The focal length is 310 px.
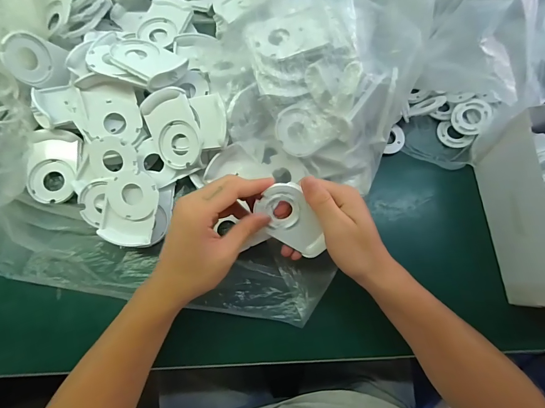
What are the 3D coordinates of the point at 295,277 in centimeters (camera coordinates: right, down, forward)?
(2.6, 8.1, 34.1)

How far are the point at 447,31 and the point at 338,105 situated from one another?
6.10 inches

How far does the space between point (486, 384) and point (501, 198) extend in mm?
195

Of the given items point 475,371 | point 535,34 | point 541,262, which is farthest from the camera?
point 535,34

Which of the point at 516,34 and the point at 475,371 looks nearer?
the point at 475,371

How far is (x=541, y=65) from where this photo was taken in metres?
0.359

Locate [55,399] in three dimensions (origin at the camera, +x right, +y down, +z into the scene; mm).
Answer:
(-192, 174, 276)

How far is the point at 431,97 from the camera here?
1.315 ft

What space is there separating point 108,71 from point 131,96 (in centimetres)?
3.1

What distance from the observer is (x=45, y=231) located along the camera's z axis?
1.159 feet

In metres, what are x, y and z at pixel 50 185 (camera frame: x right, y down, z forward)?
(-0.262, -0.021, 0.373)

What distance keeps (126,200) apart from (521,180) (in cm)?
41.4

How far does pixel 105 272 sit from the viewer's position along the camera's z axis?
0.340 metres

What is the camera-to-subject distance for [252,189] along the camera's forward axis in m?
0.277

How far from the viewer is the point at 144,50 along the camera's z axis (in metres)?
0.361

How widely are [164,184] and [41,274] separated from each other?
0.163 metres

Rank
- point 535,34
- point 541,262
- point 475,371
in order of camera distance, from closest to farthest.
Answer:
point 475,371, point 541,262, point 535,34

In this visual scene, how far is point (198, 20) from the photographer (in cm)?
44.4

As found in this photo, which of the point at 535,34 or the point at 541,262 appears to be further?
the point at 535,34

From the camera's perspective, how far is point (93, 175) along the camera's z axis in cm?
35.4

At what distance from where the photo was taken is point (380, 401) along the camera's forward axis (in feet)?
1.464

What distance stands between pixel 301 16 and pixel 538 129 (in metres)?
0.303
